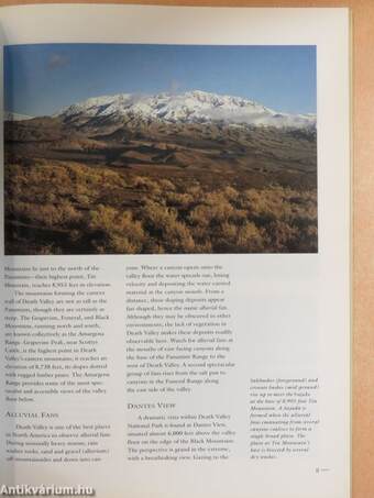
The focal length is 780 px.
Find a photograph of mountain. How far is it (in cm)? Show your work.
Pixel: (158, 150)
Edges: (4, 150), (315, 150)
Apparent size = 315 - 4 = 311 px
Actual size ≈ 18.3 cm
Depth = focal length * actual size / apparent size = 780 * 18.3 / 311 = 45.9 cm
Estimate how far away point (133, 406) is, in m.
0.46
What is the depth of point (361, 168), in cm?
46.5
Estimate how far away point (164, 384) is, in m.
0.46
